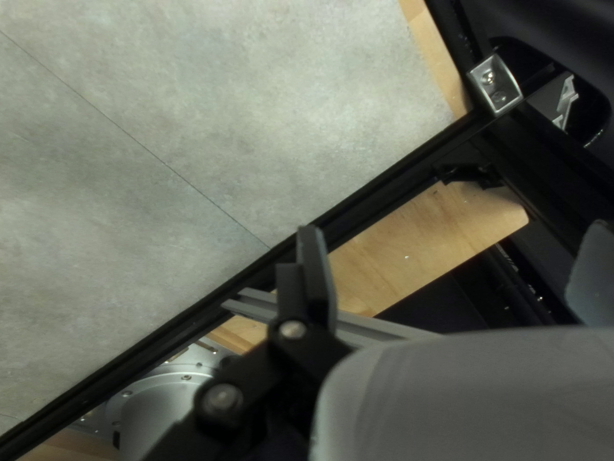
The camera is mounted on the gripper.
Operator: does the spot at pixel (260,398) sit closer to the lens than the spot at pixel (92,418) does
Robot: yes
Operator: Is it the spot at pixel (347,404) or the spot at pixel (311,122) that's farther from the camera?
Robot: the spot at pixel (311,122)
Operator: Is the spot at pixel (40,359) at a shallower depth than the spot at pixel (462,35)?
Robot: no
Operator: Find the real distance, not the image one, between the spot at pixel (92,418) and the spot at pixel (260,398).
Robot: 16.3 in
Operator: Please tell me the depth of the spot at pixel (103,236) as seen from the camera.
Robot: 11.8 in
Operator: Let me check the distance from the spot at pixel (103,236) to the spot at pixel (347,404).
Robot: 10.6 in
